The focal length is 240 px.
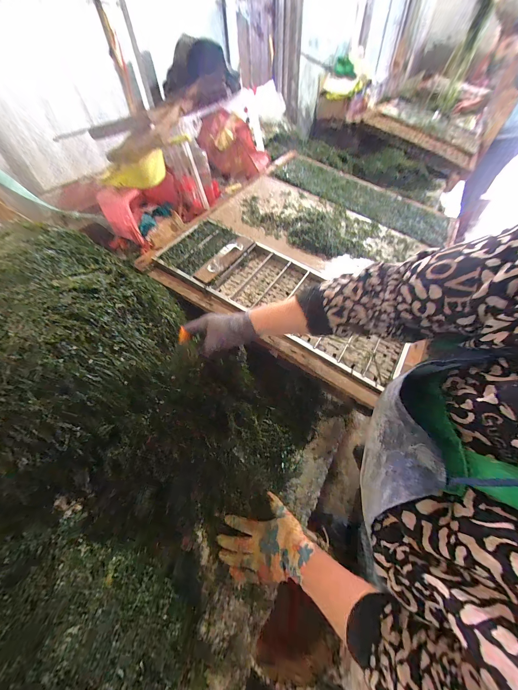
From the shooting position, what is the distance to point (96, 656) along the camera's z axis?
1.190ft

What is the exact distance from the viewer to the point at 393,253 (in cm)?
80.1

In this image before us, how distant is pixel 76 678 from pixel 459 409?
62.6 cm

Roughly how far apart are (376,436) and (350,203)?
999mm

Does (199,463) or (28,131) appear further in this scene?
(28,131)

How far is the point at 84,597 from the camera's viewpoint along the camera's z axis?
1.303 ft

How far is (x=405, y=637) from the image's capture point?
0.249 m

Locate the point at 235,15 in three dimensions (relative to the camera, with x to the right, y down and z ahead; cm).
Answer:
(-13.1, -185.7, 137.3)

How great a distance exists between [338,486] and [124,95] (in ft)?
6.034

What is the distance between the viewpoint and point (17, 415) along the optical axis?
1.388 feet

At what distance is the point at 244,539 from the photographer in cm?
46.4

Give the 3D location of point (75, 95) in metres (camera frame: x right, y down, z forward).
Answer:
(-0.586, -0.799, 0.781)

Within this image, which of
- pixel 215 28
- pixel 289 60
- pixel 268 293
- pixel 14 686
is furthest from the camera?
pixel 289 60

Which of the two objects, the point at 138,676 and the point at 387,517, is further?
the point at 138,676

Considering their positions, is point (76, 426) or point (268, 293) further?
point (268, 293)

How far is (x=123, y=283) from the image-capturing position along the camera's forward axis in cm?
56.6

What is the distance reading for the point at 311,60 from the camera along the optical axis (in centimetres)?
175.6

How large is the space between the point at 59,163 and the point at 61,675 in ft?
4.189

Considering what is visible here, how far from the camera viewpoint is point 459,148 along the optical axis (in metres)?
1.920

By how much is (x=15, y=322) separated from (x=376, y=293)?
24.41 inches

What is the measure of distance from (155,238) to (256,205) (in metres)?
0.390

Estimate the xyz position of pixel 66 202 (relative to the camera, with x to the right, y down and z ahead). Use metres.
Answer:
(-0.683, -0.504, 0.864)

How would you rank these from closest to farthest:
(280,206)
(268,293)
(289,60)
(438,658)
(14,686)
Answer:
(438,658)
(14,686)
(268,293)
(280,206)
(289,60)
